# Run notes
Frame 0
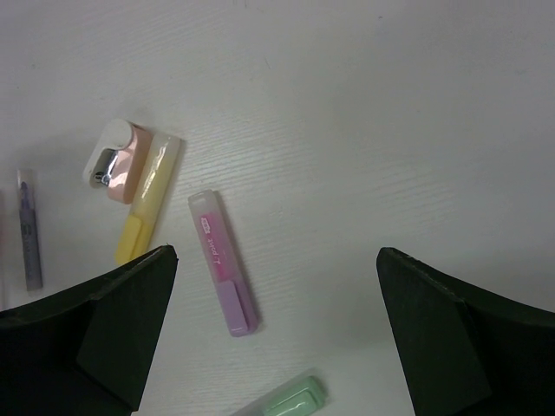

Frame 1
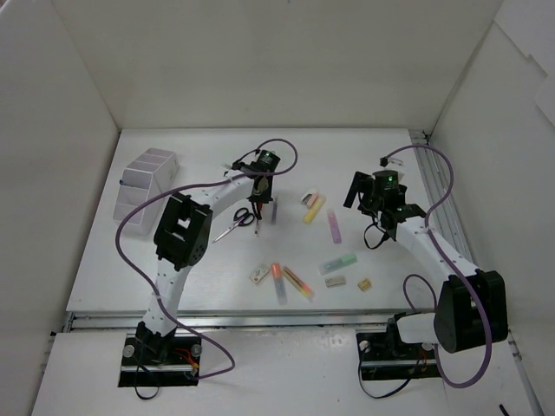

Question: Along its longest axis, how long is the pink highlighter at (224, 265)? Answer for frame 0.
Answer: 11.5 centimetres

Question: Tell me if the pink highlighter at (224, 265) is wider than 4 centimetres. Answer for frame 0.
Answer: nope

